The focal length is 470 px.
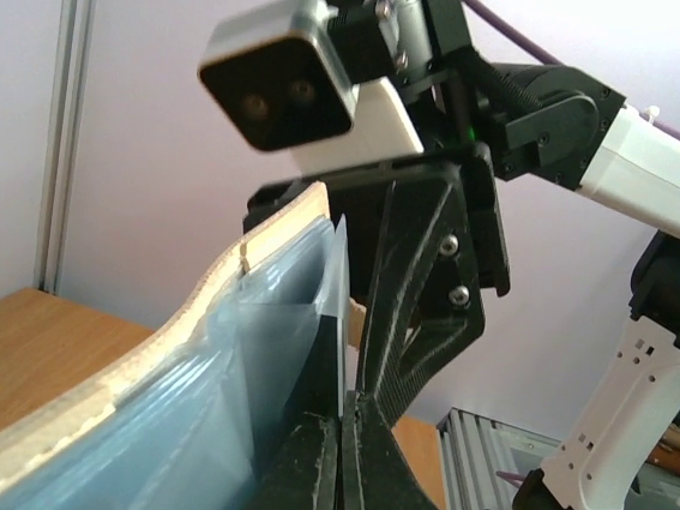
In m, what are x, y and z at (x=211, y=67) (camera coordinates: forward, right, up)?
(0.146, -0.040, 0.058)

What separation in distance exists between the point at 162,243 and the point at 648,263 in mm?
664

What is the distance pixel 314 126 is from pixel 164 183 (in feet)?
2.09

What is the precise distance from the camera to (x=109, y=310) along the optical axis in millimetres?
812

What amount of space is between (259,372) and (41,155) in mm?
773

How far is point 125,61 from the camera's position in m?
0.68

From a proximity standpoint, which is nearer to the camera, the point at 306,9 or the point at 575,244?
the point at 306,9

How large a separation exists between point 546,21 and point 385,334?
2.076 feet

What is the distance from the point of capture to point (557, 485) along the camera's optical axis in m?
0.45

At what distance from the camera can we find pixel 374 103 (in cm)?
16.4

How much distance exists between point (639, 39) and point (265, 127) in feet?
2.13

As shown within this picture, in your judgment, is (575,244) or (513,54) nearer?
(513,54)

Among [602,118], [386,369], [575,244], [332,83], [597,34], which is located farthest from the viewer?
[575,244]

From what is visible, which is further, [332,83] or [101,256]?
[101,256]

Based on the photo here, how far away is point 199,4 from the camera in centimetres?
64.7

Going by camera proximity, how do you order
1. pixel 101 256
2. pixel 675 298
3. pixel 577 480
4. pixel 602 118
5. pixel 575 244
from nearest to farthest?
pixel 602 118, pixel 675 298, pixel 577 480, pixel 575 244, pixel 101 256

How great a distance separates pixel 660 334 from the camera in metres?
0.39

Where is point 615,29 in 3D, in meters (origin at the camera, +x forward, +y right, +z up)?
(0.603, 0.357, 0.292)

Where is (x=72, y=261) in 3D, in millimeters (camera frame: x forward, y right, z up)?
(790, -455, -10)

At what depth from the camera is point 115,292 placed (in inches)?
31.50

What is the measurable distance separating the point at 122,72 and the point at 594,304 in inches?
31.54

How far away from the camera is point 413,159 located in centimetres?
17.4

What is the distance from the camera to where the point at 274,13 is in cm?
14.4
